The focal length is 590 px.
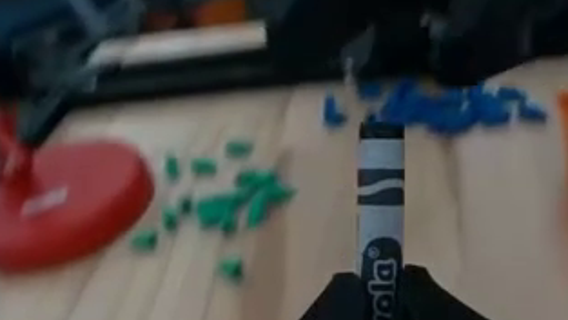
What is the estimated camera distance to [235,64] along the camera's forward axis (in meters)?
0.645

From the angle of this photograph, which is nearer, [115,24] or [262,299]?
[262,299]

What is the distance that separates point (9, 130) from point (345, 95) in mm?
288

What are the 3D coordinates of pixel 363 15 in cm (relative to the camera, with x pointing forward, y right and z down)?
(15.7, 2.1, -3.8)

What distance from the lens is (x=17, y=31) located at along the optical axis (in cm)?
211.1

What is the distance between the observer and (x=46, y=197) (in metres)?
0.470

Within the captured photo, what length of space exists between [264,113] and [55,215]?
0.212m

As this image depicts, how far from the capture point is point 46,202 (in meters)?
0.463

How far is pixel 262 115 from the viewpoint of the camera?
0.567 meters

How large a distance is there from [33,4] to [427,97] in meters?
1.978

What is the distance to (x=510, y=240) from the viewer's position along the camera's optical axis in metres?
0.364

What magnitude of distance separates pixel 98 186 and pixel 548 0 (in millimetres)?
402

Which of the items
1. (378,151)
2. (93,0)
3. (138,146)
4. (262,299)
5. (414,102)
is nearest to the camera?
(378,151)

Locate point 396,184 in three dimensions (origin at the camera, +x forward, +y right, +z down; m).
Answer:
(0.104, 0.020, 0.004)

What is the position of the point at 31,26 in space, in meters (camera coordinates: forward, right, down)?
(2.116, -0.854, -0.451)

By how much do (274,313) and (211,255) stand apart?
0.253ft

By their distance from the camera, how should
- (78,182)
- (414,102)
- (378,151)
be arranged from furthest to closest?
(414,102)
(78,182)
(378,151)

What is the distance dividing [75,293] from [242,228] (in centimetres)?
12.2

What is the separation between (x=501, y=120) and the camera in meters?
0.475

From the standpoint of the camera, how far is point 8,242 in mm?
437

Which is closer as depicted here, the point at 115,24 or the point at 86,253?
the point at 86,253

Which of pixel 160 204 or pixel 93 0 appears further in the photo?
pixel 93 0

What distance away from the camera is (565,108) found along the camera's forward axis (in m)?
0.380
